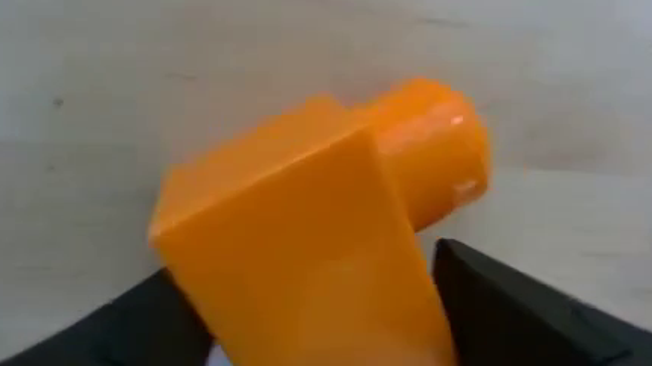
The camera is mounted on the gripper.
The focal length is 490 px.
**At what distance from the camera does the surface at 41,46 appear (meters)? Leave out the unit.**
0.088

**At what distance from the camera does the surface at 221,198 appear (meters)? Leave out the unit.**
0.072

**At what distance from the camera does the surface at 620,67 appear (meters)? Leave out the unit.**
0.116

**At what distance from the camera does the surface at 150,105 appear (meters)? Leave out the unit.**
0.096

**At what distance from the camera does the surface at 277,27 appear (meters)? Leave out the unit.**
0.097

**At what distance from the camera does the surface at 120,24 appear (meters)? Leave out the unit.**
0.090

